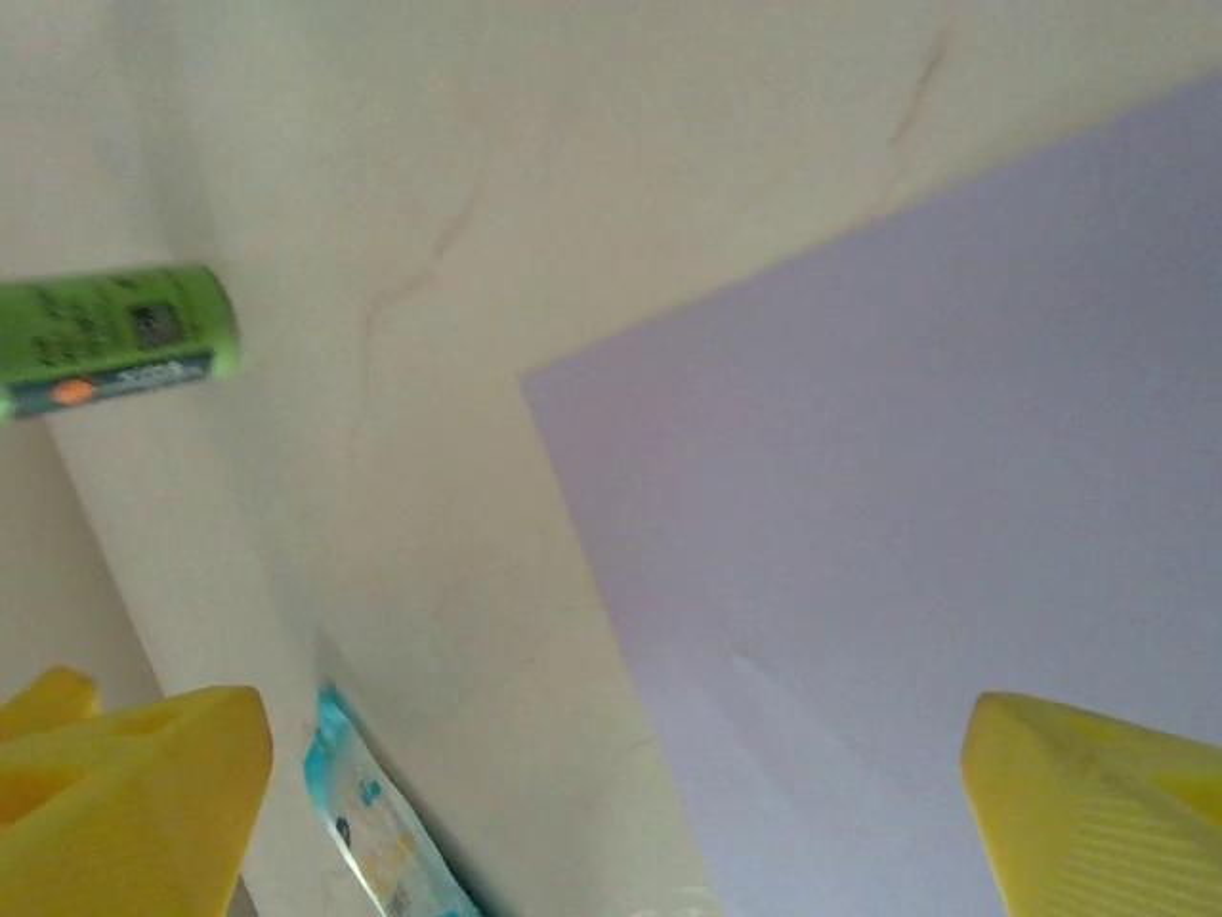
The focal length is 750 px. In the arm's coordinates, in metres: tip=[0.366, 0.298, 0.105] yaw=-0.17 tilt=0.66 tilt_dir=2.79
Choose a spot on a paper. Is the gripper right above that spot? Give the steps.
Paper: at (917, 516)
Where the gripper would land: (877, 494)
Offset right in the picture: about 0.010 m
Offset up in the picture: about -0.002 m
Picture right, in the arm's axes = (cos(yaw), sin(yaw)) = (cos(-0.17), sin(-0.17)) = (0.986, -0.169)
Picture up, in the arm's axes = (-sin(yaw), cos(yaw)) = (0.169, 0.986)
Move = offset right * picture right + offset up * picture up = 0.010 * (0.986, -0.169) + (-0.002) * (0.169, 0.986) = (0.010, -0.004) m
Goal = tip + move = (0.366, 0.298) + (0.010, -0.004) = (0.376, 0.294) m
Distance to move = sqrt(0.010^2 + (-0.004)^2) = 0.011 m
Lined up (within 0.02 m)? 0.011 < 0.02, so yes
